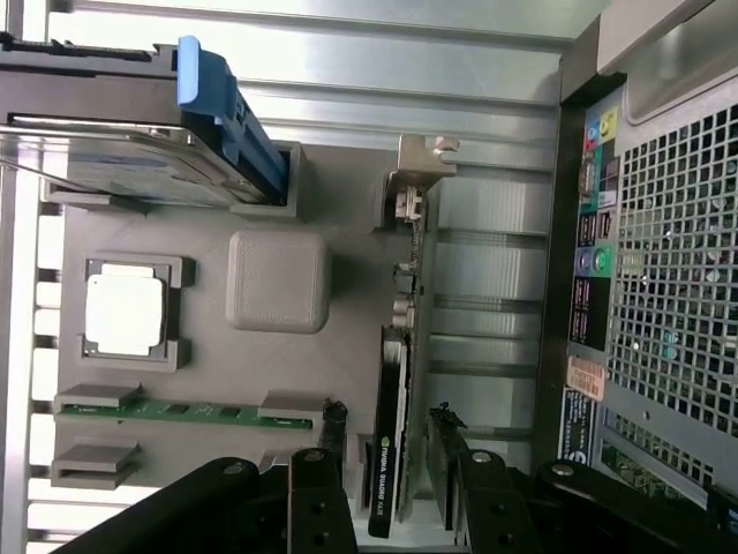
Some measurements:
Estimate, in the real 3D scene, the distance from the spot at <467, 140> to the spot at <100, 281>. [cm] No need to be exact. 23 centimetres.
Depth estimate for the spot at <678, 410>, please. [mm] 172 millimetres.
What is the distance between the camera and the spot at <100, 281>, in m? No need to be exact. 0.25 metres.
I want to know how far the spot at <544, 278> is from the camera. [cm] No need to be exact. 28 centimetres.
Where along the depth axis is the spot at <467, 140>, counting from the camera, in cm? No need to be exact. 27 centimetres.
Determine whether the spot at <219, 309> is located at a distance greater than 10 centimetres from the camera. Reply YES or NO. YES.
